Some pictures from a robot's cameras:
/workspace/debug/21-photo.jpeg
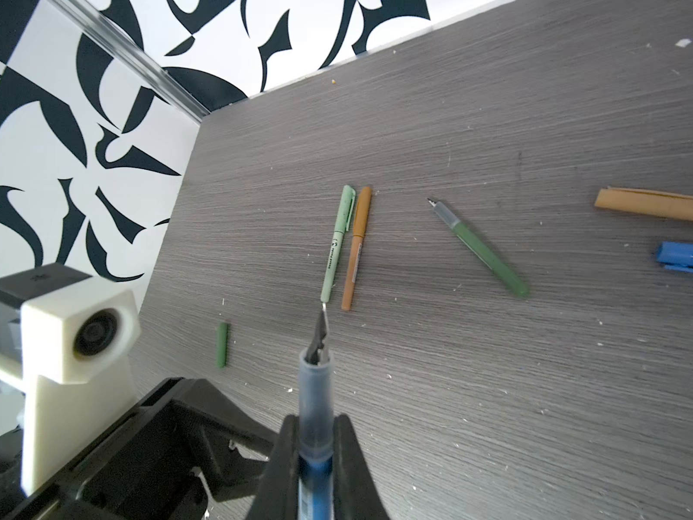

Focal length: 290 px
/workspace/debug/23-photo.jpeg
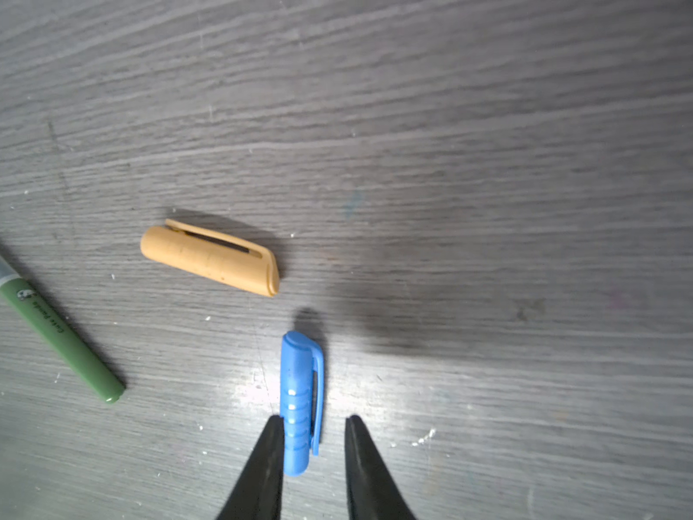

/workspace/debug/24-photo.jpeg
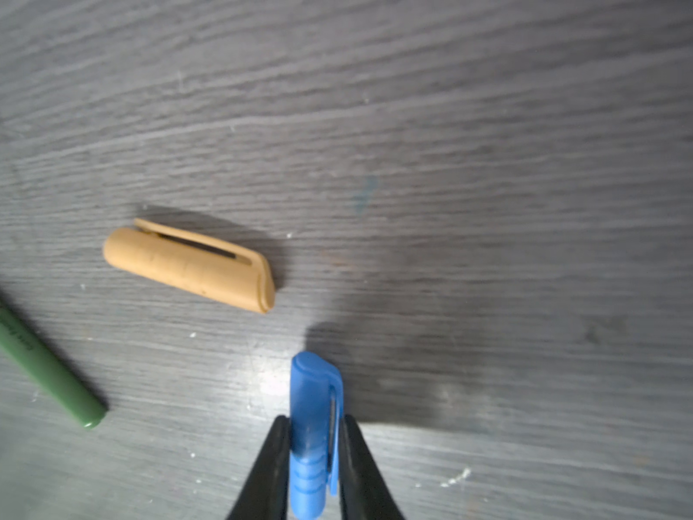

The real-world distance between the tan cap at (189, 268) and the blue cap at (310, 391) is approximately 5.1 cm.
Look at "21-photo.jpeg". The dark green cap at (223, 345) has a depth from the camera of 39.5 cm.
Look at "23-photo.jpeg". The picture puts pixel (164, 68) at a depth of 10.6 cm.
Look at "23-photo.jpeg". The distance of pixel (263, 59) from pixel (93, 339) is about 15.4 cm.
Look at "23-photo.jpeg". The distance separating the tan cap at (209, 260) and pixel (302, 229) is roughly 3.7 cm.
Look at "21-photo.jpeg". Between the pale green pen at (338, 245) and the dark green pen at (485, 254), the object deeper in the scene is the pale green pen.
